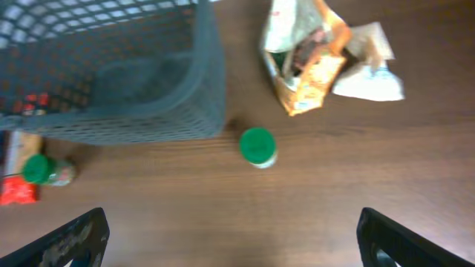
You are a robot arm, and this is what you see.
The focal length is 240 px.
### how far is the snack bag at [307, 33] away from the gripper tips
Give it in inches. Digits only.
15.9

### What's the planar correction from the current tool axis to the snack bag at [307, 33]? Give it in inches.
right: 4.8, up: 2.2

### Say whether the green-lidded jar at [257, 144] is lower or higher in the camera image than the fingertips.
higher

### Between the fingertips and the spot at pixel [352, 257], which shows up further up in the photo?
the fingertips

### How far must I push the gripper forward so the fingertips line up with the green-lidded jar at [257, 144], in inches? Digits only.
12.6

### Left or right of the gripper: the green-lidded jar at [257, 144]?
right

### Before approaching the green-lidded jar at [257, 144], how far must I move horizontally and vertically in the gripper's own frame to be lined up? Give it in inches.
right: 1.5, down: 5.2

